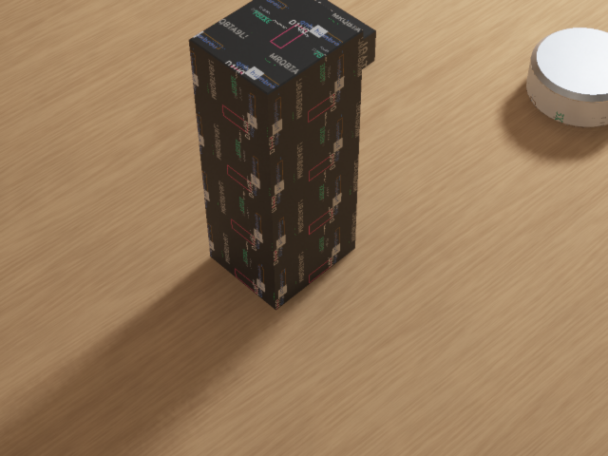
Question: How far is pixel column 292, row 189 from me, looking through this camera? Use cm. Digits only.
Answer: 77.5

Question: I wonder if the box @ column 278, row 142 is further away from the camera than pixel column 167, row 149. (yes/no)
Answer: No

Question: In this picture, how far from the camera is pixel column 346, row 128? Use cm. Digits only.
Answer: 78.2

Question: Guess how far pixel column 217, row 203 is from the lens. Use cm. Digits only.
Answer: 82.5

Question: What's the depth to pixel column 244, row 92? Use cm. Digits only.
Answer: 71.6

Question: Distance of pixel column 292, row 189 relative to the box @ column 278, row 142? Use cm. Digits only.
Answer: 5.0

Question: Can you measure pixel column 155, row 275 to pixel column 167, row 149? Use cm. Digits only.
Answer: 12.3

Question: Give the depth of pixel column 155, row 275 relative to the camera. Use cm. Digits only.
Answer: 87.1

